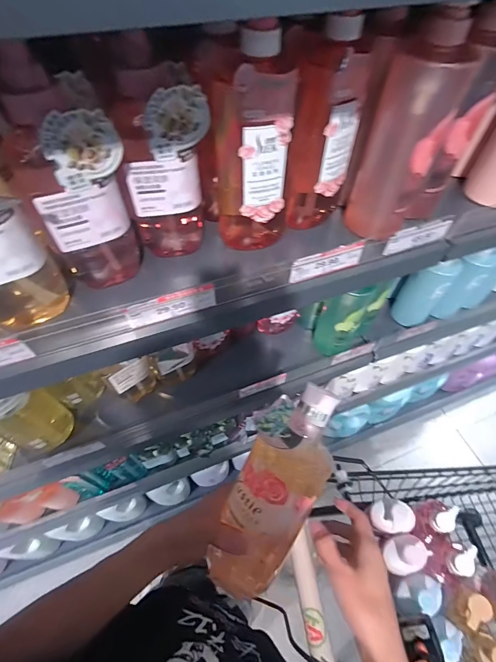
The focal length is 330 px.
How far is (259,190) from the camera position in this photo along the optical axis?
1.254ft

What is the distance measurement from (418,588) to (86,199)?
0.838m

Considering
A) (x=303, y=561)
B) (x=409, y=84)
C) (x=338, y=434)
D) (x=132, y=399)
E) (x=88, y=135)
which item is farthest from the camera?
(x=338, y=434)

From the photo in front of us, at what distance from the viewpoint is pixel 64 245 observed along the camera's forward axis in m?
0.345

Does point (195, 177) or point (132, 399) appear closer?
point (195, 177)

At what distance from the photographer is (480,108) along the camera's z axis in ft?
1.255

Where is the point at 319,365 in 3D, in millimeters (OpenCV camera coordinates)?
(150, 73, 698)

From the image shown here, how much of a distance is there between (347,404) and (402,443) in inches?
22.56

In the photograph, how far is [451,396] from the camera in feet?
4.474

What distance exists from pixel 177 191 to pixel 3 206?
165mm

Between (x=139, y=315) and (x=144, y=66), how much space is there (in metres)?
0.233

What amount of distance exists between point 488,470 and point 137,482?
0.799 metres

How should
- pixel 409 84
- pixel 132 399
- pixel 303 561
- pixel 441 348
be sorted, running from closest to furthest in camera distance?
pixel 409 84 → pixel 303 561 → pixel 132 399 → pixel 441 348

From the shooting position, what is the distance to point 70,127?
26.9cm

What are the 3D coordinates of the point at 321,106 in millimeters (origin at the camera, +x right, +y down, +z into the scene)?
(80, -245, 361)

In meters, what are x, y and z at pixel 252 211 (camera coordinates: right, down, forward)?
(0.005, -0.145, 0.401)

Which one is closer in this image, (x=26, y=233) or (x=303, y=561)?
(x=26, y=233)

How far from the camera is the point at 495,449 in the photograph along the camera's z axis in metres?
1.482

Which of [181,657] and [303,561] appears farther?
[303,561]

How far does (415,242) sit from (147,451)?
0.714 m

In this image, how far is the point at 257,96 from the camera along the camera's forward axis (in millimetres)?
308

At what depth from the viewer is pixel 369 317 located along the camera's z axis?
2.386ft

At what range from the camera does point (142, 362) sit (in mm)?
587
